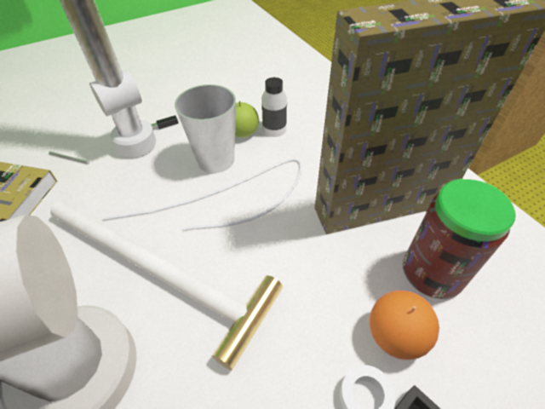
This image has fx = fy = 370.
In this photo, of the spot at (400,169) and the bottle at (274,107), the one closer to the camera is the spot at (400,169).
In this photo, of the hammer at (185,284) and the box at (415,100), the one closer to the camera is the box.
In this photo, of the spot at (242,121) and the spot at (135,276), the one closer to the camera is the spot at (135,276).
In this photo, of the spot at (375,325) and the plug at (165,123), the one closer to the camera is the spot at (375,325).
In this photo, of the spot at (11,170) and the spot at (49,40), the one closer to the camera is the spot at (11,170).
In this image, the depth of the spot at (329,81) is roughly 378 millimetres.
